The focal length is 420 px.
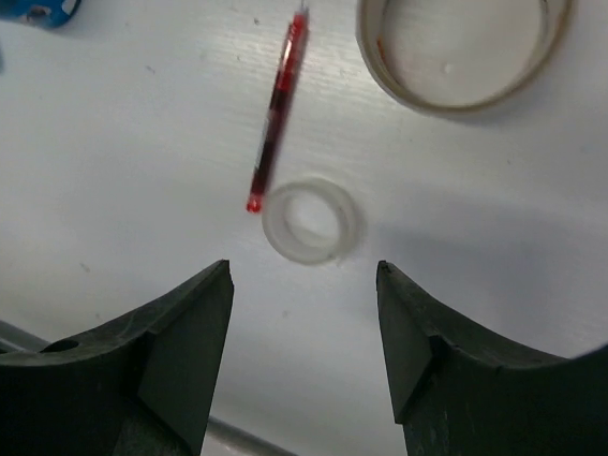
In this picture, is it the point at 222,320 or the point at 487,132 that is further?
the point at 487,132

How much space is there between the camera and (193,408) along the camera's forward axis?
10.7cm

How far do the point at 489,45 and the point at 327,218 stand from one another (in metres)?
0.125

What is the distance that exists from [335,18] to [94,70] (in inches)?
6.46

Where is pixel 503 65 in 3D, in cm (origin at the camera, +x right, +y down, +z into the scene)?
(9.8, -8.0, 20.1)

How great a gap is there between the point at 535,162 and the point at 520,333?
0.315 feet

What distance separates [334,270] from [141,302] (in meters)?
0.153

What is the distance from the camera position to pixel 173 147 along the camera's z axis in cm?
27.4

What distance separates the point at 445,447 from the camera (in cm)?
7.0

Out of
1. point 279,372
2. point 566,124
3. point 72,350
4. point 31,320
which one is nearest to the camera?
point 72,350

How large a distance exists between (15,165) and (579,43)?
37.4cm

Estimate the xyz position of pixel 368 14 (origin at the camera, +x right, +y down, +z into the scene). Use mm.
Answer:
(28, -93, 179)

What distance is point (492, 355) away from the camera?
0.069 metres

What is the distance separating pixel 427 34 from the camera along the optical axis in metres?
0.208

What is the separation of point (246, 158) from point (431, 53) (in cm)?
12.1

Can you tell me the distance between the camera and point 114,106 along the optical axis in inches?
11.02

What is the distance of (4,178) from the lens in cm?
32.8

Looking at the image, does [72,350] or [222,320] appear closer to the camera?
[72,350]

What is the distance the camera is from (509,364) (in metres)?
0.062

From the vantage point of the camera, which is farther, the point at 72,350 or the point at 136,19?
the point at 136,19

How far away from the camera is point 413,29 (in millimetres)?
209

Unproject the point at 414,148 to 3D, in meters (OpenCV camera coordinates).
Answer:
(0.060, -0.043, 0.226)

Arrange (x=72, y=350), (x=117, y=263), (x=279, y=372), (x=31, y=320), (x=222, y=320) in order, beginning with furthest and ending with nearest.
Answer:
(x=31, y=320), (x=117, y=263), (x=279, y=372), (x=222, y=320), (x=72, y=350)
